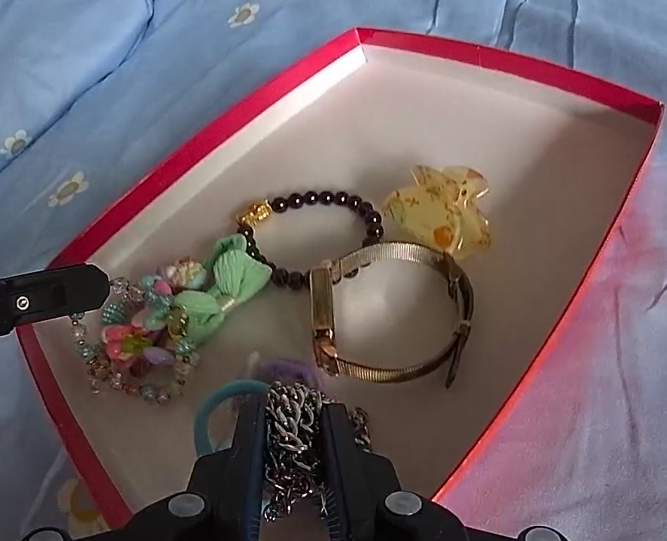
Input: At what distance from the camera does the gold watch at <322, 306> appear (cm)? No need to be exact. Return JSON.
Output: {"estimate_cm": 16}
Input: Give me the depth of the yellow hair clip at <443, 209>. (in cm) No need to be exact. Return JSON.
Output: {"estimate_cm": 17}
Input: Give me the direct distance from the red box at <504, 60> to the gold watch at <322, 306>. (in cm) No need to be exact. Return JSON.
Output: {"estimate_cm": 19}
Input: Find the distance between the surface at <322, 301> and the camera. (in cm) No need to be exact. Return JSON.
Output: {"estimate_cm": 16}
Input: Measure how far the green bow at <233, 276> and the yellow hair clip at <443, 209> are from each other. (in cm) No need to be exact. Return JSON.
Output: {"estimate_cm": 9}
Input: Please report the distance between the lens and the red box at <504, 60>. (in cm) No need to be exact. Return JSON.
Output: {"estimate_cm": 24}
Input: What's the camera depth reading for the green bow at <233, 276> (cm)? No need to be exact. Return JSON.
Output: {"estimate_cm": 18}
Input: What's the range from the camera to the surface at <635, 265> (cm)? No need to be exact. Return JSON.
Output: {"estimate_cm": 16}
